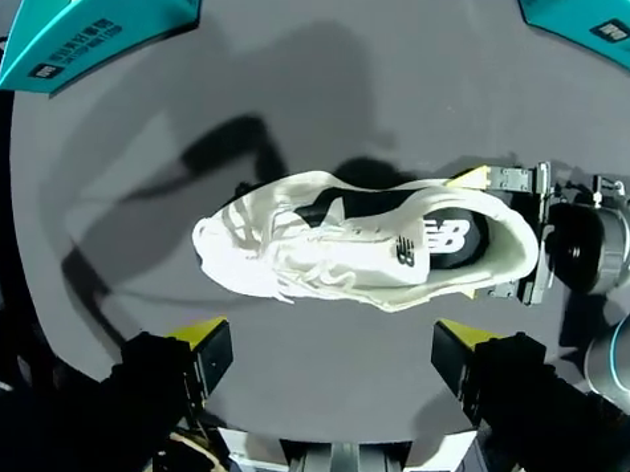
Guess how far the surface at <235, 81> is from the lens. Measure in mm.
257 millimeters

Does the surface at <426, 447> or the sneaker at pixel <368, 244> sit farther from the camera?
The surface at <426, 447>

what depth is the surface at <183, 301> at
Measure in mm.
332 millimeters

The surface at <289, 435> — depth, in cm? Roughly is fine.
38 centimeters

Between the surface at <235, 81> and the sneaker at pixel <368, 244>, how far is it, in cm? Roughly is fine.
22 centimeters

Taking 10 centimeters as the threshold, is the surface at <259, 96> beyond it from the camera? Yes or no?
Yes

